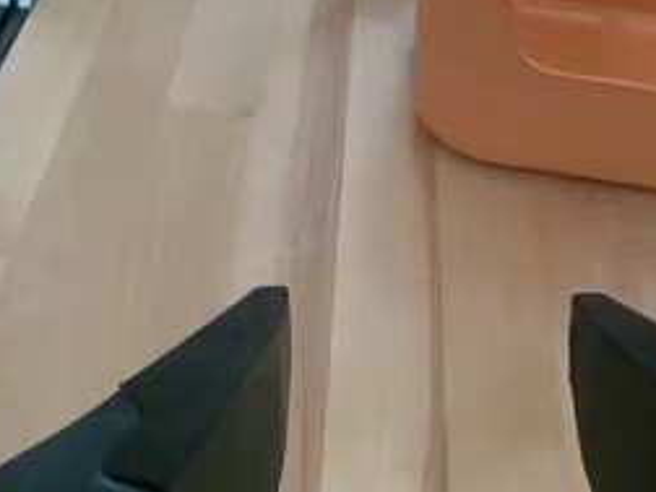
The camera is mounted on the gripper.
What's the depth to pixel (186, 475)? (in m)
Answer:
0.063m
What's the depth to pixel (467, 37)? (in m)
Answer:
0.359m
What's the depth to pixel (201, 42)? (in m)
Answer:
0.461m
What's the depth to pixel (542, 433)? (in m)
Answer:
0.332m
